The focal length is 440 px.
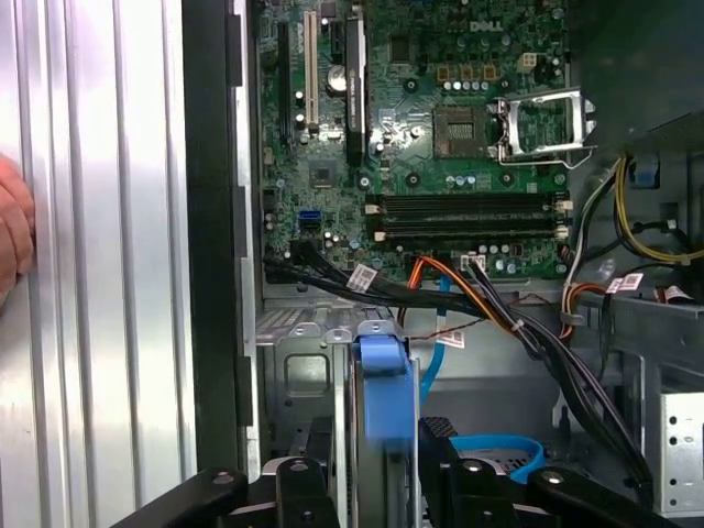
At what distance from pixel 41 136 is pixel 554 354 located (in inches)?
17.04

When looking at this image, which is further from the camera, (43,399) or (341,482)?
(43,399)

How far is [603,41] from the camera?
31.1 cm

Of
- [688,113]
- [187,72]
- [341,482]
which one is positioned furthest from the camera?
[688,113]

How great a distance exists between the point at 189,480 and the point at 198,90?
0.154 metres

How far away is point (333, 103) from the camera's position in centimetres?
34.1

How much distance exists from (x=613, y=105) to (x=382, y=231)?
0.602 feet

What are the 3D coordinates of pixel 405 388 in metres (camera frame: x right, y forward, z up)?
(0.026, 0.201, -0.055)

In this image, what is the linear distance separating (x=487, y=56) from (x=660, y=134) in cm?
14.1

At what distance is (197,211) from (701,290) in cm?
36.5

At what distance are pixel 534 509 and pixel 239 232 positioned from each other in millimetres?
150

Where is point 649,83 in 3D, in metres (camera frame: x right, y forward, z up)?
(0.185, 0.266, 0.115)

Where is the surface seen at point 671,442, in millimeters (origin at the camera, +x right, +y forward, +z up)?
(155, 208, -84)

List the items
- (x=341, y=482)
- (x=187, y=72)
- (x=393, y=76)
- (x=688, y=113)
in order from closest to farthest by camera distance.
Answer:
(x=187, y=72) < (x=341, y=482) < (x=688, y=113) < (x=393, y=76)

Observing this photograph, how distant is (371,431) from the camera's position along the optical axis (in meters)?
0.203

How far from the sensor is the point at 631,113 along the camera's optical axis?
0.927ft

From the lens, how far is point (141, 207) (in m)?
0.363

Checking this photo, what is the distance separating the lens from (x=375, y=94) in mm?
346

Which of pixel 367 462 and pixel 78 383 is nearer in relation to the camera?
pixel 367 462

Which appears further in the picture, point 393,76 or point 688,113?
point 393,76

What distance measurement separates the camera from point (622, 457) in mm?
242

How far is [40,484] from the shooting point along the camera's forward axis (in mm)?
366

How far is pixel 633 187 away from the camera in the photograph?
1.182 feet
